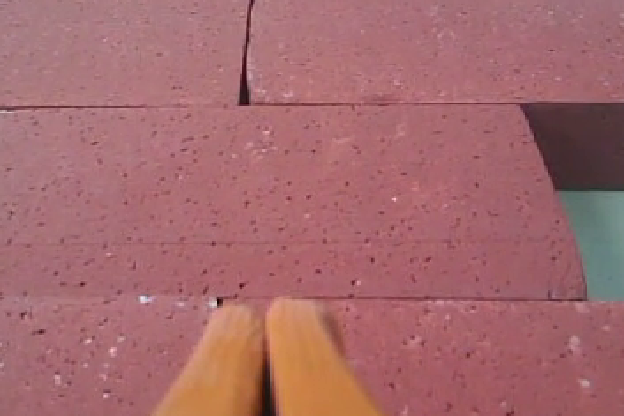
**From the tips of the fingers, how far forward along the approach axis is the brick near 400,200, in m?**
About 0.203 m, forward only.

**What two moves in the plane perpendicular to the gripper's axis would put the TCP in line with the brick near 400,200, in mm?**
The in-plane displacement from the gripper axis to the brick near 400,200 amounts to 52 mm right and 68 mm down.

